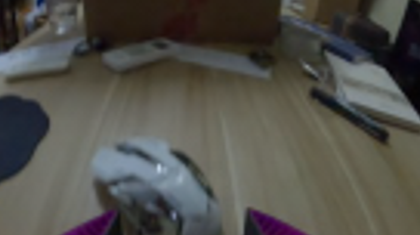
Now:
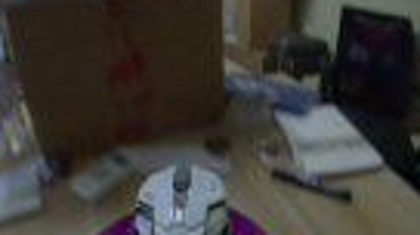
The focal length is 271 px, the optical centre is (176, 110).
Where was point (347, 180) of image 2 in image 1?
[385, 124]
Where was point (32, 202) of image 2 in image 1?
[59, 64]
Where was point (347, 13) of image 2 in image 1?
[413, 6]
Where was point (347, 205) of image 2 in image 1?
[382, 145]
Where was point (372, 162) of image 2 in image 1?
[412, 119]
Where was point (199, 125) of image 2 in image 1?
[247, 41]
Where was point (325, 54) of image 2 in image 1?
[386, 41]
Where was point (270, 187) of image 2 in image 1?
[306, 103]
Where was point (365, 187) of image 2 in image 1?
[403, 138]
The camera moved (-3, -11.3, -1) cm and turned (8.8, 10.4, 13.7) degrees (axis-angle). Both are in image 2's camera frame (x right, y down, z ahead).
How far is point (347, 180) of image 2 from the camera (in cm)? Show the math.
In image 1: (385, 124)
Lens distortion: too large to triangulate
Estimated depth ≈ 38.5 cm
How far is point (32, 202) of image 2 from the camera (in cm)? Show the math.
In image 1: (59, 64)
Lens distortion: too large to triangulate
Estimated depth ≈ 38.5 cm
